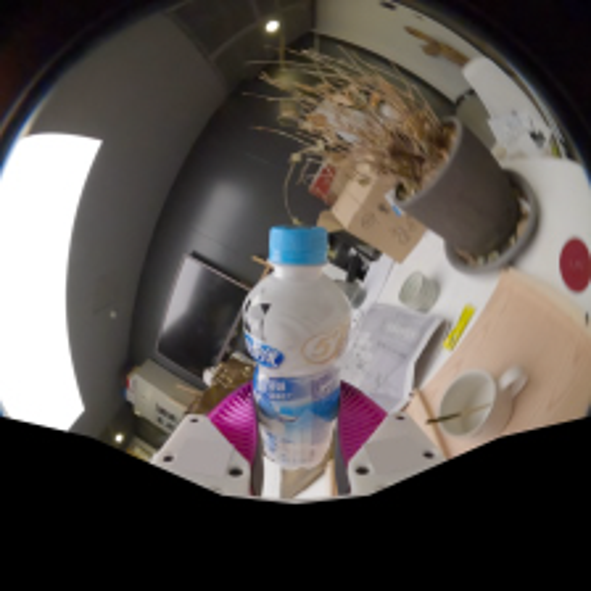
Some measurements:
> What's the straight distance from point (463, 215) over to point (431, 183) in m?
0.073m
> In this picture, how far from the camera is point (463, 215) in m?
0.264m
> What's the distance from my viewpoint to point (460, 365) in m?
0.293m
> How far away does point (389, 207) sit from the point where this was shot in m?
0.596m
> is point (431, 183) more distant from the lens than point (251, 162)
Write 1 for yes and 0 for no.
0
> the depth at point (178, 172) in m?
2.244m
